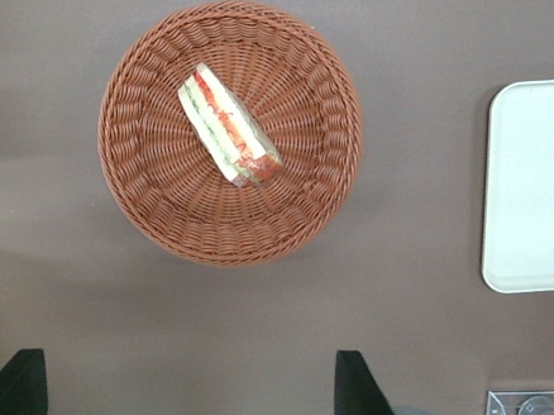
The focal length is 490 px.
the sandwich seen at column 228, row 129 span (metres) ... 0.14
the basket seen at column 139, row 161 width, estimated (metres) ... 0.29
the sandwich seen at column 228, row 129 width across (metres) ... 0.06
